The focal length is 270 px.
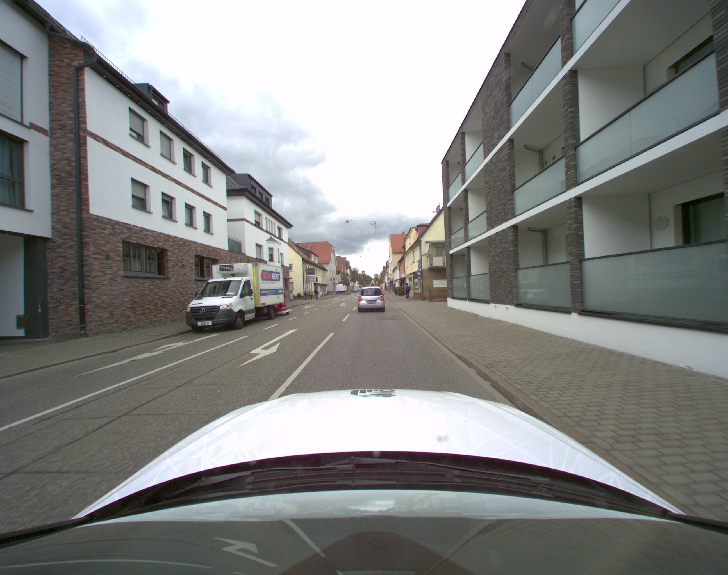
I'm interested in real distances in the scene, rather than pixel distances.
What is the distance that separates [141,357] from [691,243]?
38.3 ft

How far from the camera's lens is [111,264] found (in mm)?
10351

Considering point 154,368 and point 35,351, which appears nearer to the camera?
point 154,368

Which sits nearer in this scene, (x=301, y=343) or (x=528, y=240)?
(x=301, y=343)

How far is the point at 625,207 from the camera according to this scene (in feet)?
20.8

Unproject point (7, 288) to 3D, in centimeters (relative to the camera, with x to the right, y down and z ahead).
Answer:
(-1250, 8, 942)

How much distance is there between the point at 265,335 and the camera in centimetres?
977

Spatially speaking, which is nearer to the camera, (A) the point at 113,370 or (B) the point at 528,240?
(A) the point at 113,370

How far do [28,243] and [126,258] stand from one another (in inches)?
101

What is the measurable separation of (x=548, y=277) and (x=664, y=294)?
2973 millimetres

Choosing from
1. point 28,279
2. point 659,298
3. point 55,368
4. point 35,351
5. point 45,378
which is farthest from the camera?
point 28,279

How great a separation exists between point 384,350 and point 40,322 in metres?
12.0

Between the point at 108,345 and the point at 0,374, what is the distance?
3090 mm

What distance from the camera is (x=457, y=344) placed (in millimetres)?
7011

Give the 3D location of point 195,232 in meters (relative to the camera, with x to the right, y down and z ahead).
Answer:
(-9.95, -3.01, 15.65)

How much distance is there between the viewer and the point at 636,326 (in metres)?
4.94

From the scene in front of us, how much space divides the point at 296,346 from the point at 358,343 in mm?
1724

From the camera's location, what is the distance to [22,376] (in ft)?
19.6

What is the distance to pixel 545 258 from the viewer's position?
9.94 meters

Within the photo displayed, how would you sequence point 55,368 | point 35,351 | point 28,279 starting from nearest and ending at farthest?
1. point 55,368
2. point 35,351
3. point 28,279

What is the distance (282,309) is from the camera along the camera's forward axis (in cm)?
1772

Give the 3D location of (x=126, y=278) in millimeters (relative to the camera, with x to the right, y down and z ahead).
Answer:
(-9959, -305, 11167)

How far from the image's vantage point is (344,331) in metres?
9.82
